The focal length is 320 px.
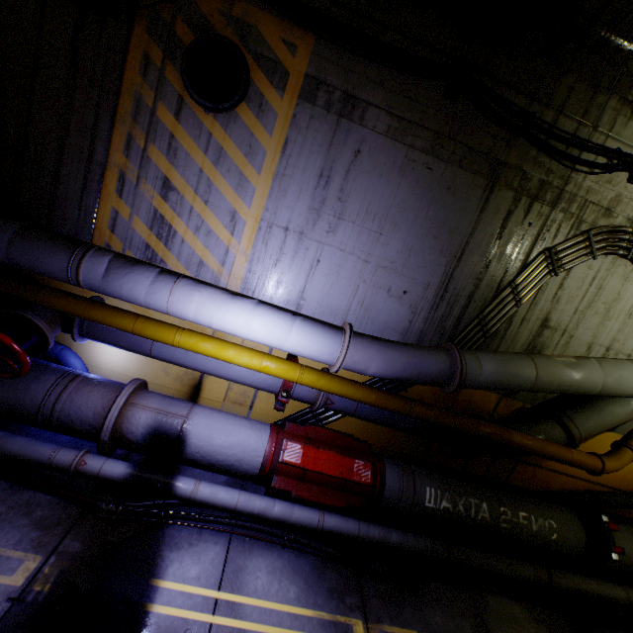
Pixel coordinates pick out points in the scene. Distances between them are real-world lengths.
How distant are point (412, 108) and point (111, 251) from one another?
162 inches

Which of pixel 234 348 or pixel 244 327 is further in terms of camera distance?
pixel 234 348

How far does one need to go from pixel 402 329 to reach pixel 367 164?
245 cm

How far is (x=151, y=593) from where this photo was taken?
2.76 m

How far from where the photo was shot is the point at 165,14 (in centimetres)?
378

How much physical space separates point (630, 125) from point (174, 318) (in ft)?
23.0

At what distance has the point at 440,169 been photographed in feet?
14.4

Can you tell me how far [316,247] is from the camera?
4562 mm

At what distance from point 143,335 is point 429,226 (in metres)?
4.04

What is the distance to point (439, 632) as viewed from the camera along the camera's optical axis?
3.30 meters

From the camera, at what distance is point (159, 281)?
3406mm

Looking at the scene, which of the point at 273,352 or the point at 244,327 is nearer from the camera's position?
the point at 244,327

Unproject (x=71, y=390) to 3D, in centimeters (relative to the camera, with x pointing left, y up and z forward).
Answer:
(288, -87, 372)

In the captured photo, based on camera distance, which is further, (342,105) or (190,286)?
(342,105)

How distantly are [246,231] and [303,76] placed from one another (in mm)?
2070

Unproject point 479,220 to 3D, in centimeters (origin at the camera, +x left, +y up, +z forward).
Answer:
(-236, 140, 459)

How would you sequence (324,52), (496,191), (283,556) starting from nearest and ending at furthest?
(283,556) < (324,52) < (496,191)

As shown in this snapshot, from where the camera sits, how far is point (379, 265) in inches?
184

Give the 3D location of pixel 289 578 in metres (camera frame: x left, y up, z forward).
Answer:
(0.28, -2.72, 3.29)

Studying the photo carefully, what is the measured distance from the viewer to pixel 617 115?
14.2 feet

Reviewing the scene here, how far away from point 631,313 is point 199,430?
678 centimetres

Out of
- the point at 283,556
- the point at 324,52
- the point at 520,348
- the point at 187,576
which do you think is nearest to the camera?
the point at 187,576

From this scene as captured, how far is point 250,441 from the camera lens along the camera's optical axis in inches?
157
